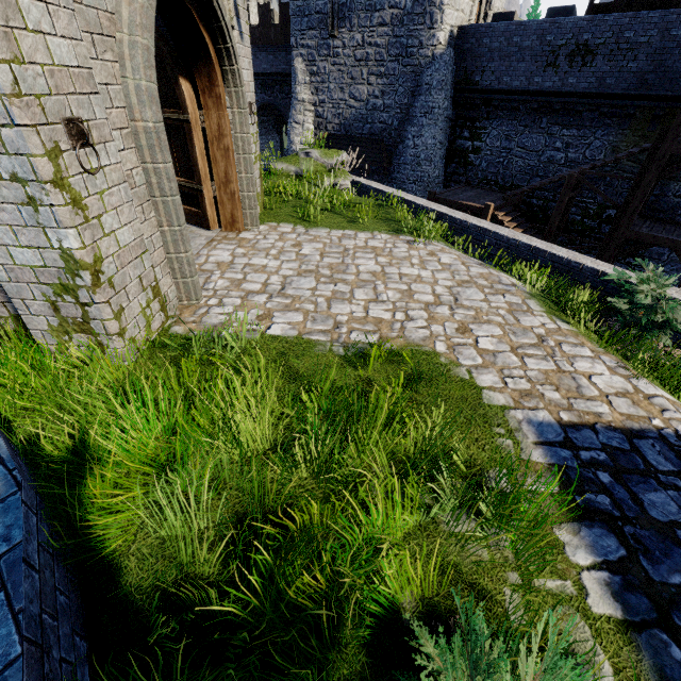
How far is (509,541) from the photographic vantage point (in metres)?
2.52

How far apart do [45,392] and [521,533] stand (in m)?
4.32

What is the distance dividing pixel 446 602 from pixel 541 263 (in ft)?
24.9

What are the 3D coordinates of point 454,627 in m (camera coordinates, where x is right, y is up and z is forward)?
(0.67, -1.67, 1.99)

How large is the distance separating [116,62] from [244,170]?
3.68 metres

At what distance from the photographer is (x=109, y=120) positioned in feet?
10.9

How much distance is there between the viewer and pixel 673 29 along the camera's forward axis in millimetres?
12906

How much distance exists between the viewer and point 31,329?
3602mm

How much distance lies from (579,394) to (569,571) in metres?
2.01

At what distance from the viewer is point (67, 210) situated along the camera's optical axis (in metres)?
2.87

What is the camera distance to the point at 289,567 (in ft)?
7.00

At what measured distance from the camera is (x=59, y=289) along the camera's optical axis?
3291 mm

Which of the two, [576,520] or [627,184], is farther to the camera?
[627,184]

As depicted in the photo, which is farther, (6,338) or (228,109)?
(228,109)

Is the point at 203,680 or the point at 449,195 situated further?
the point at 449,195

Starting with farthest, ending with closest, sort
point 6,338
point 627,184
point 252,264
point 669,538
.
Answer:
point 627,184, point 252,264, point 6,338, point 669,538

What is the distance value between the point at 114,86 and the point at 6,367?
299cm

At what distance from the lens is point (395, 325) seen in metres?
4.82

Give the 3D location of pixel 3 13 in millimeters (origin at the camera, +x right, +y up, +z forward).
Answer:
(-2241, 2177, 2266)

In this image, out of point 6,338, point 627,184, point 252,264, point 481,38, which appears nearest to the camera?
point 6,338

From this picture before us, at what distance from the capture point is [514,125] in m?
18.0

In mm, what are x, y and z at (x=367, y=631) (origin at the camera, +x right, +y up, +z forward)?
(163, -1744, 2041)

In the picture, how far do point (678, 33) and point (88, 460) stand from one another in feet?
71.7
